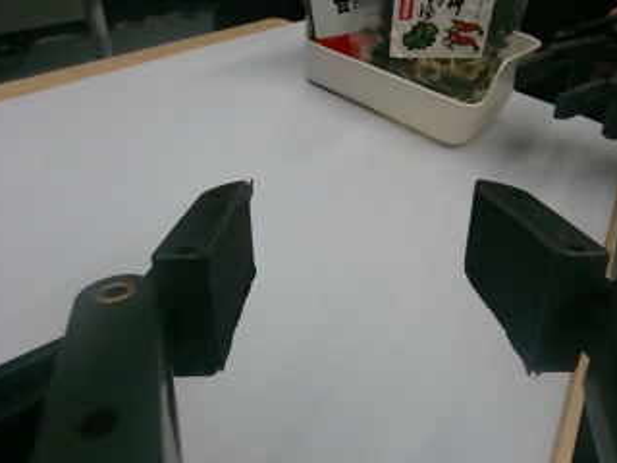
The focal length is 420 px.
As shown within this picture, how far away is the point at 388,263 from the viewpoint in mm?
296

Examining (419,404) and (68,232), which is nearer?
(419,404)

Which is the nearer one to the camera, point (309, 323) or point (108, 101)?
point (309, 323)

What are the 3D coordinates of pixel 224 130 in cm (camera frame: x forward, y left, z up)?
(40.4, 7.9, 9.6)

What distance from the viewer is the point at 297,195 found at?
341 mm

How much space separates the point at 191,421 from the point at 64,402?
16.5 centimetres

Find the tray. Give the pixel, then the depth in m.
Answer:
(427, 97), 0.405 m

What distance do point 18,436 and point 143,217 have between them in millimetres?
250

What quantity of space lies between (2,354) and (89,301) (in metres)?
0.189

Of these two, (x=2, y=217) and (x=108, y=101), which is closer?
(x=2, y=217)

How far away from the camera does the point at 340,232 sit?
1.031 feet

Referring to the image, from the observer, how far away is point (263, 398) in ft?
0.703

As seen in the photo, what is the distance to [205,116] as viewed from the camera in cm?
41.9

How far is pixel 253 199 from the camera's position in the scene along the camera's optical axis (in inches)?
13.04

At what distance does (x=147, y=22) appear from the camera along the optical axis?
2336mm

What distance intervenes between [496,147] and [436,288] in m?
0.235

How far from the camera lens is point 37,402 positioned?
68 mm

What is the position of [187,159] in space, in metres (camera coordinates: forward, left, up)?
(0.362, 0.102, 0.061)
